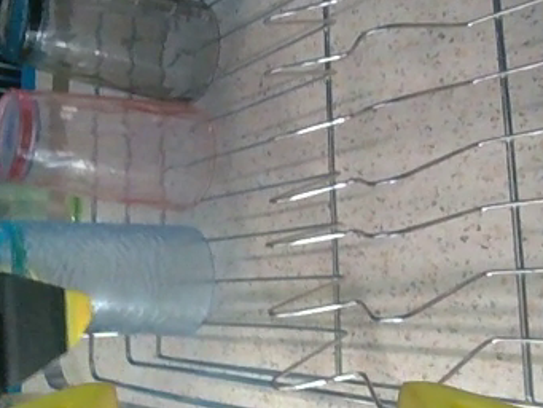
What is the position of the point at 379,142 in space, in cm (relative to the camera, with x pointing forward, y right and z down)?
(37.7, 6.5, -3.7)

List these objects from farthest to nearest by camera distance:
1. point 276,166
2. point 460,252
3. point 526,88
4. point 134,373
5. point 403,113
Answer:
point 134,373, point 276,166, point 403,113, point 460,252, point 526,88

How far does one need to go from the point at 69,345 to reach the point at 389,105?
23.6 centimetres

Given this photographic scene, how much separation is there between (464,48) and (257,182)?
0.180m

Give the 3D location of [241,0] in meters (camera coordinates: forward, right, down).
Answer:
(0.489, -0.024, -0.162)

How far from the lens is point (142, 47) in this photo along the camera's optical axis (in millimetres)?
425

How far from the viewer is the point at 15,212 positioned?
15.77 inches

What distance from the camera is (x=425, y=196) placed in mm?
350

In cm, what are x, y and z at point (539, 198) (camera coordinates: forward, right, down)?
(27.7, 11.7, -0.3)

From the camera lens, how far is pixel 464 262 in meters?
0.330

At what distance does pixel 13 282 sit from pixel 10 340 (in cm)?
3.0

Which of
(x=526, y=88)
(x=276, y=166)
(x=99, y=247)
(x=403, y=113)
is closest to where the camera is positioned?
(x=526, y=88)

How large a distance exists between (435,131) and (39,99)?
24.4 centimetres

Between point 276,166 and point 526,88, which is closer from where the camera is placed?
point 526,88

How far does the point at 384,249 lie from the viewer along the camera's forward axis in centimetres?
36.8

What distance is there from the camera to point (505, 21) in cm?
32.1

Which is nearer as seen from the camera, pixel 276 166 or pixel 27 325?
pixel 27 325

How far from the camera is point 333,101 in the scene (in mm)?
407

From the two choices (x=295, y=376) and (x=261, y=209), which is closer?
(x=295, y=376)

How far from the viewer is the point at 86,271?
398 millimetres

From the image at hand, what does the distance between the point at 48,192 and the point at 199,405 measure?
20.4 centimetres

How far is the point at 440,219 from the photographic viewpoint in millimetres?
340

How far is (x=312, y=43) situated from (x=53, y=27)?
0.171m
